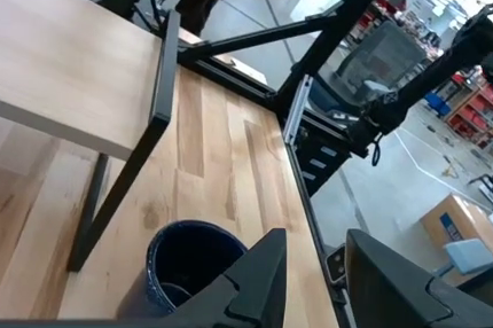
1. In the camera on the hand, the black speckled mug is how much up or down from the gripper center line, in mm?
down 115 mm
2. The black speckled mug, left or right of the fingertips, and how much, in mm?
left 94 mm
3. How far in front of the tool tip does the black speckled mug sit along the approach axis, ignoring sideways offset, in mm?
197 mm
